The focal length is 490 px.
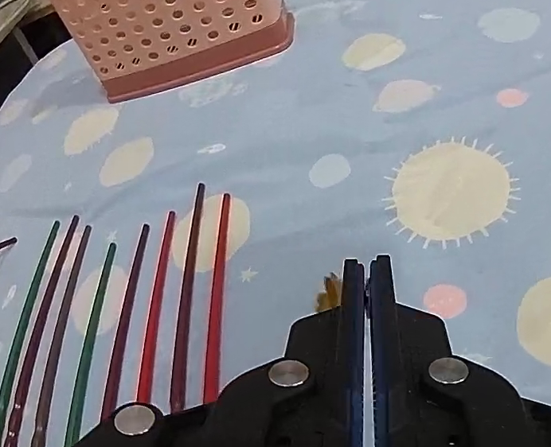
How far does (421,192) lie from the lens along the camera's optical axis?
25.2cm

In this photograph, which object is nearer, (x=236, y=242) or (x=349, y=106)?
(x=236, y=242)

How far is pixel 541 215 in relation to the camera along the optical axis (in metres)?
0.215

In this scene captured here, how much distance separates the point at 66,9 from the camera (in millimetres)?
369

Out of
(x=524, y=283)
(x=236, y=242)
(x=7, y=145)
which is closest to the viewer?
(x=524, y=283)

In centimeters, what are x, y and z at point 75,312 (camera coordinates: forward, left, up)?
(29.5, 12.9, -5.9)

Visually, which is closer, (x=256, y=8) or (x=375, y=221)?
(x=375, y=221)

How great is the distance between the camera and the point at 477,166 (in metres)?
0.247

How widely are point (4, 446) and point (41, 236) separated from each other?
16.4 centimetres

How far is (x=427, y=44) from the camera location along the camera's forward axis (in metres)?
0.326

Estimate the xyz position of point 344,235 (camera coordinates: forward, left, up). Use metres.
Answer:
(0.255, -0.035, -0.007)

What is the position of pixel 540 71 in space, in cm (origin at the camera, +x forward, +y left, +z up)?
(26.9, -16.6, 9.5)

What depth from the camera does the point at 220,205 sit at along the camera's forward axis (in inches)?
11.89

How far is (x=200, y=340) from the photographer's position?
251 millimetres

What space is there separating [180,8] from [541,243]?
1.019 feet

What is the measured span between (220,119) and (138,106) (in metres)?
0.104

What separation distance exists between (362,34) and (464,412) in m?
0.343

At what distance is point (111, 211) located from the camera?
0.339m

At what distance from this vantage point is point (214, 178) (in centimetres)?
31.8

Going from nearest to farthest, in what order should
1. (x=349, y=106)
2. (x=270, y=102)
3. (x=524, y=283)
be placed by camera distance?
1. (x=524, y=283)
2. (x=349, y=106)
3. (x=270, y=102)

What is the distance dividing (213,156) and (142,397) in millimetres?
166

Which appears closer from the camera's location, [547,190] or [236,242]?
[547,190]

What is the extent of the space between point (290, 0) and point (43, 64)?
36.6cm
